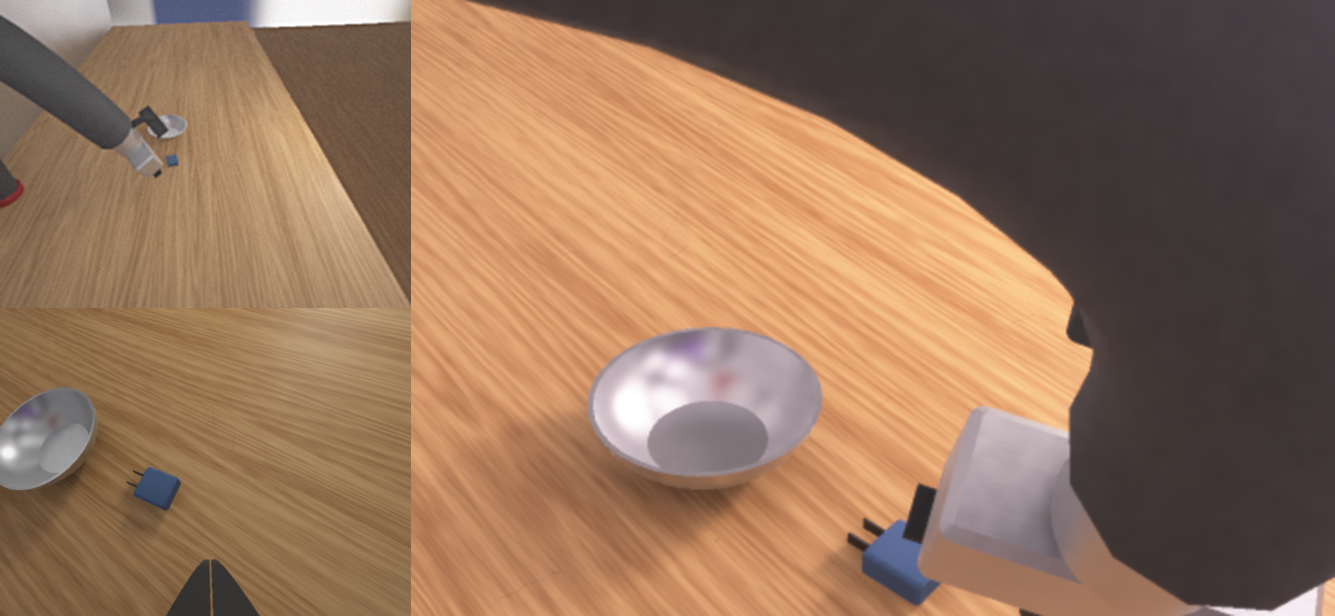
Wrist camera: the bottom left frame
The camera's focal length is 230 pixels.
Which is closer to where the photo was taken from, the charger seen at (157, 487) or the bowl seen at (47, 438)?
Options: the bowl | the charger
the charger
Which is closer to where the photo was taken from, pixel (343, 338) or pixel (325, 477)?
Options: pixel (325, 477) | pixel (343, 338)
pixel (325, 477)
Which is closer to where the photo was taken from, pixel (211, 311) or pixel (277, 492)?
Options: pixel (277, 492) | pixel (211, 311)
pixel (277, 492)
